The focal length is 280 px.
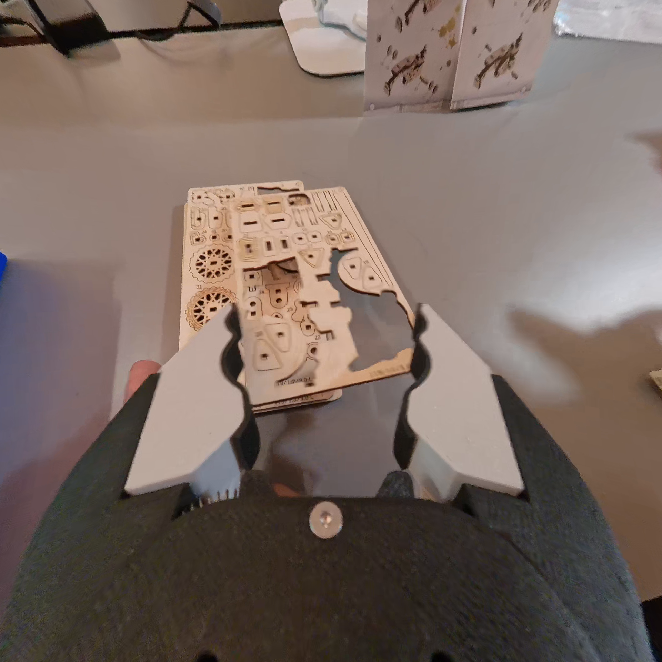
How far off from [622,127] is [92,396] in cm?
52.0

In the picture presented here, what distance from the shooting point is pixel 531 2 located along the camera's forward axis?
0.786 feet

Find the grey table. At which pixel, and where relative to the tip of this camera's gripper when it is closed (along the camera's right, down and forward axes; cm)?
[465,214], offset (11.3, -8.3, 8.1)

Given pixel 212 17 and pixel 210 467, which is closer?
pixel 210 467

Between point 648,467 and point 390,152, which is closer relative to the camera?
point 648,467

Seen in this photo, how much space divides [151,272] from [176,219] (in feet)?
0.168

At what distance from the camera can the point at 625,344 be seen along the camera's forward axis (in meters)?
0.193

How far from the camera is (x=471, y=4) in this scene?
23.2 centimetres

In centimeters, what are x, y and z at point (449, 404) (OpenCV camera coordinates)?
(3.3, 2.1, 7.8)

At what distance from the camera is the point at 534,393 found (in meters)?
0.178

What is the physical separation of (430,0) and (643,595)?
41.9 cm

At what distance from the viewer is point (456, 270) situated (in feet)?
0.696

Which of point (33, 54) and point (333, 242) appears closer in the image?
point (333, 242)

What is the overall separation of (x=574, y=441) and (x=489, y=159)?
0.246 metres

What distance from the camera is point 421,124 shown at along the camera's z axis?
27.6 cm

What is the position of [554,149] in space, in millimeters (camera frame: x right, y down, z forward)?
(215, -175, 268)

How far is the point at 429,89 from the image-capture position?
0.271 m

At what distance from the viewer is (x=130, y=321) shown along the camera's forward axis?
0.615 feet
